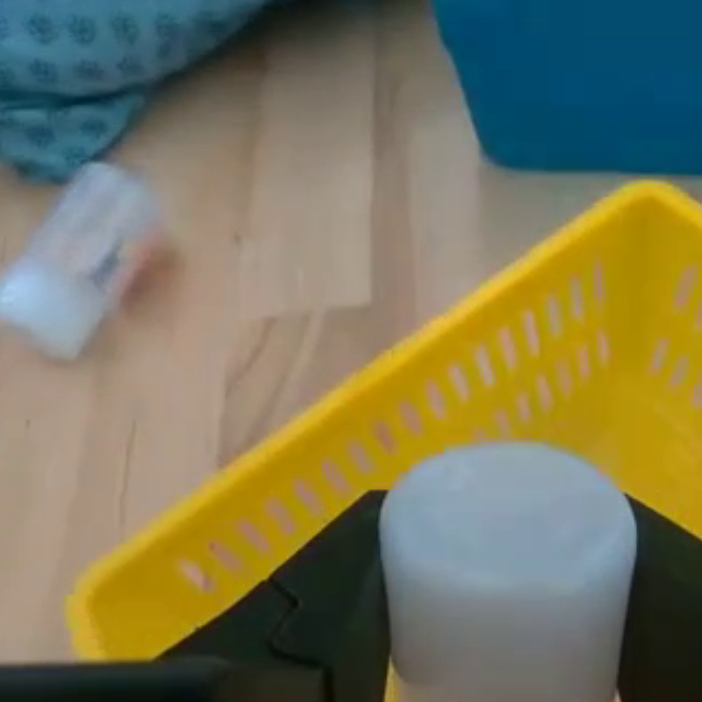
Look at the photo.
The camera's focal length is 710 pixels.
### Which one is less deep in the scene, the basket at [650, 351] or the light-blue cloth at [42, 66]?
basket

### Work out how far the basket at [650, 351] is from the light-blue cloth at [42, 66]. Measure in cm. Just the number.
23.8

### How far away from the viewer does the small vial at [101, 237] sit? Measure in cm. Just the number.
22.9

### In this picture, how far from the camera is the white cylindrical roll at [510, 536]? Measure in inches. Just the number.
3.3

